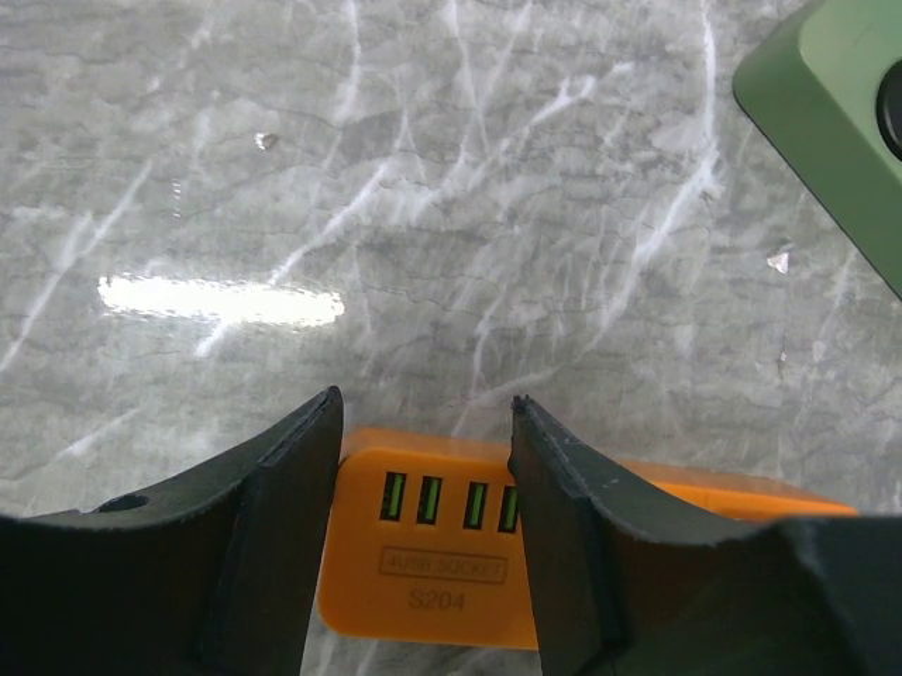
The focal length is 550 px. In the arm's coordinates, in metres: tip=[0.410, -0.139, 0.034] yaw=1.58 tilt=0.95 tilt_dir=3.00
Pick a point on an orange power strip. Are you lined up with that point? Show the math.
Orange power strip: pixel (424, 564)
Where the gripper would land if lowered vertically: (415, 402)
Gap right in the image ~ -0.001 m
Gap up in the image ~ -0.040 m
Image right, in the arm's axes = (cos(yaw), sin(yaw)) = (cos(1.58), sin(1.58)) = (-0.009, 1.000)
Image up, in the arm's axes = (-sin(yaw), cos(yaw)) = (-1.000, -0.009)
Move = gap right * image right + gap up * image up = -0.001 * (-0.009, 1.000) + (-0.040) * (-1.000, -0.009) = (0.040, -0.001) m
New position = tip + move = (0.410, -0.139) + (0.040, -0.001) = (0.450, -0.140) m
Distance to move = sqrt(0.040**2 + (-0.001)**2) = 0.040 m
Lined up (within 0.02 m)? 0.040 >= 0.02, so no
